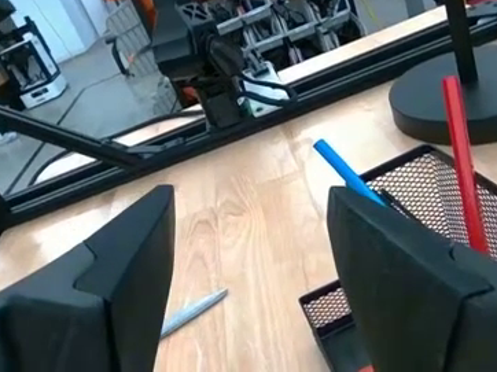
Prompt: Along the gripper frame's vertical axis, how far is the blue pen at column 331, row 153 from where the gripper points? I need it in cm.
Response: Go 4 cm down.

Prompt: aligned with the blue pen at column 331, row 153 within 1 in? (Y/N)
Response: N

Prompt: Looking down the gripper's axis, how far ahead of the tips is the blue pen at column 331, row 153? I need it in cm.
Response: Something like 12 cm.

